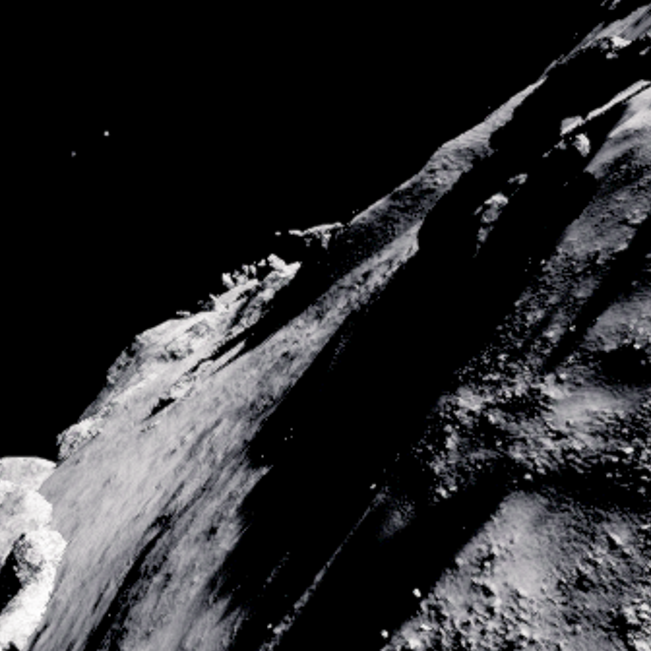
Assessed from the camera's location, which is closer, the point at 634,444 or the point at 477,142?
the point at 634,444

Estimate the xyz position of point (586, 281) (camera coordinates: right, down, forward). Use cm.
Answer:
(245, -39, 560)

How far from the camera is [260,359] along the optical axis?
37208mm

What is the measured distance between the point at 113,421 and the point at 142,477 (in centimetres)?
2156

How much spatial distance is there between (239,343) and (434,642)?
4441cm

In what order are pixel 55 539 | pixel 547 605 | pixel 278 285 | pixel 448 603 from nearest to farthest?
1. pixel 547 605
2. pixel 448 603
3. pixel 55 539
4. pixel 278 285

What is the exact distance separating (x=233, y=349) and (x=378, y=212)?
15.1m

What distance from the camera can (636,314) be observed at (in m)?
4.70

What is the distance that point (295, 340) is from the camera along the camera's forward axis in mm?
34452

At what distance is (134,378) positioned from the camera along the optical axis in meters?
57.8

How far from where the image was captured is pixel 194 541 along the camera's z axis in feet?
34.6

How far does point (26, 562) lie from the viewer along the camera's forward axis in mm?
26913

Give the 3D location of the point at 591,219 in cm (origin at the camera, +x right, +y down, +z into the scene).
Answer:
(284, -110, 639)

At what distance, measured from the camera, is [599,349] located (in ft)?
15.6

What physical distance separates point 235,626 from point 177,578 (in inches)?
154

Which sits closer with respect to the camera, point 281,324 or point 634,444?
point 634,444

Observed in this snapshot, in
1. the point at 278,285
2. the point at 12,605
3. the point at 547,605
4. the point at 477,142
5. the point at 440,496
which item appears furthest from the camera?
the point at 278,285

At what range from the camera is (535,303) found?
19.9 feet

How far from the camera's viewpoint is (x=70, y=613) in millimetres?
20229

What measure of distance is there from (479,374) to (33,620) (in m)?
22.4

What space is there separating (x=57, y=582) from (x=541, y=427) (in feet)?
82.7

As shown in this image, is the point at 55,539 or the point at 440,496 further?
the point at 55,539

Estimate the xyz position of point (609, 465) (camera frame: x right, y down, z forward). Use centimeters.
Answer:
(184, 92, 372)
